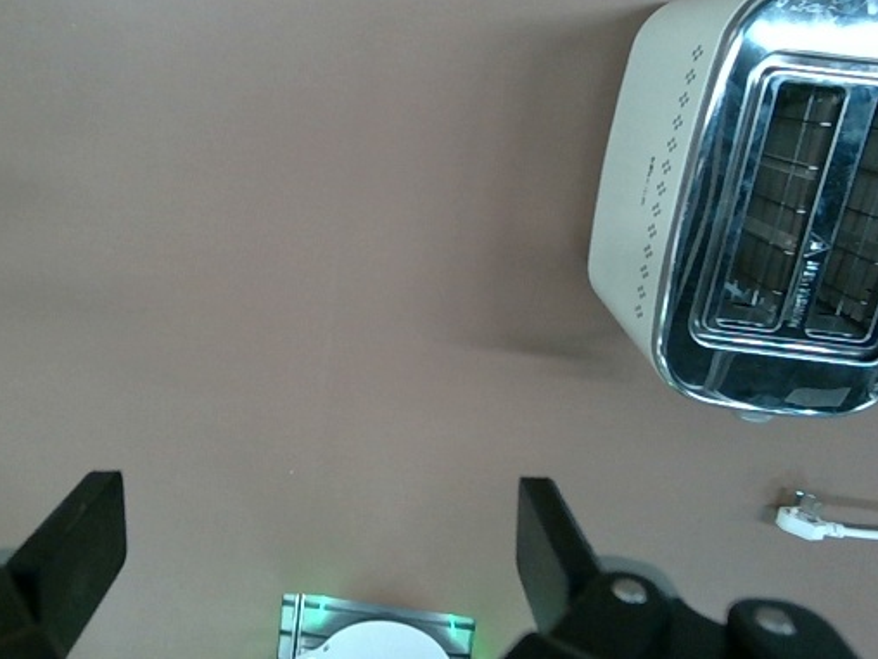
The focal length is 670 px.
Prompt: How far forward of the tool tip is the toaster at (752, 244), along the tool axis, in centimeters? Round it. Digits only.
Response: 24

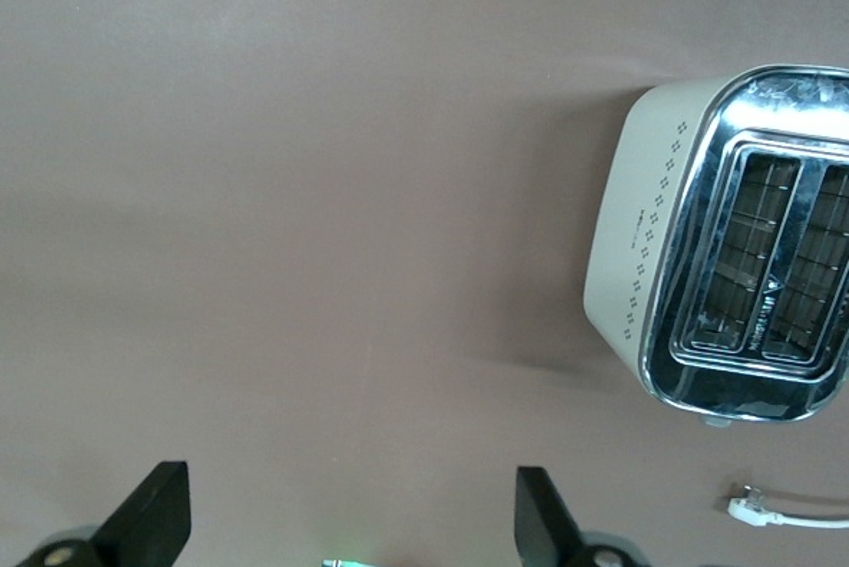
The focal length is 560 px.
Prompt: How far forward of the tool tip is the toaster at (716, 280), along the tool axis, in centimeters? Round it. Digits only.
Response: 26

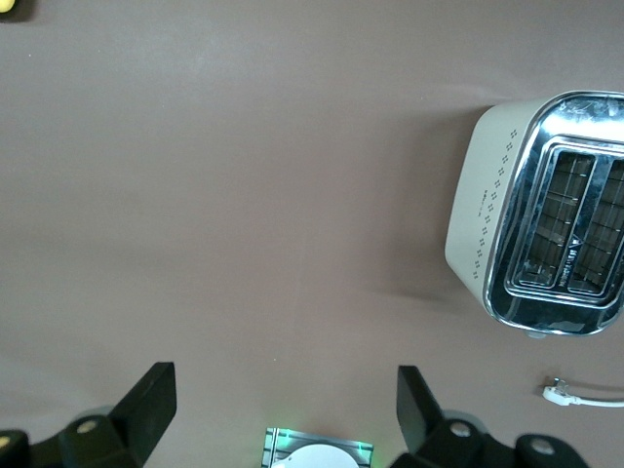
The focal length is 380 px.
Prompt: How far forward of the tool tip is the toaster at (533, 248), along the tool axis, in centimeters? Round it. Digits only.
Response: 25

